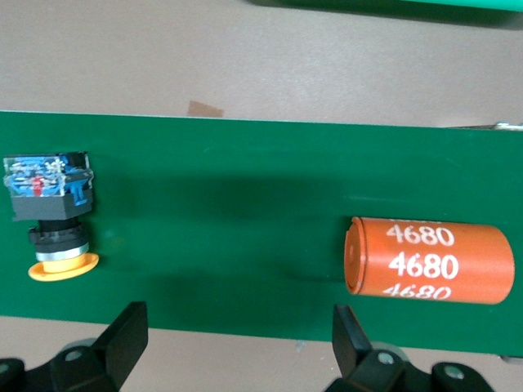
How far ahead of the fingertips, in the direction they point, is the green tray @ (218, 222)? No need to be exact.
0.04 m
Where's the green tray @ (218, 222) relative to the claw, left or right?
left
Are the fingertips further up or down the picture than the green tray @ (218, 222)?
down
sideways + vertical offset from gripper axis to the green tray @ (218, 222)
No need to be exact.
left by 0.02 m / up by 0.04 m
